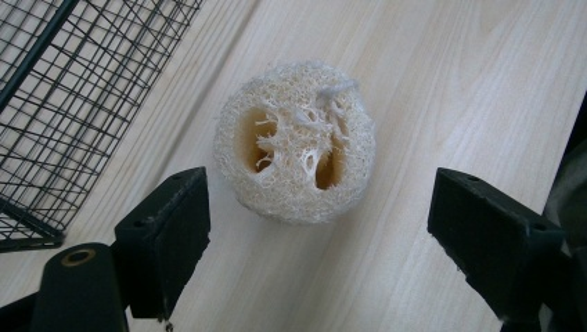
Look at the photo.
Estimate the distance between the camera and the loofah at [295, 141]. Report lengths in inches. 4.4
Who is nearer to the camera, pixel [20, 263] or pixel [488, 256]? pixel [488, 256]
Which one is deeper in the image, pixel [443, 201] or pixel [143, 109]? pixel [143, 109]
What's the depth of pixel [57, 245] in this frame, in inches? 7.2
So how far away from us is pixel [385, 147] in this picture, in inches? 7.4
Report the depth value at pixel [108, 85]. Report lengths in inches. 8.1
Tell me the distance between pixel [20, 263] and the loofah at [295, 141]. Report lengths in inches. 8.0
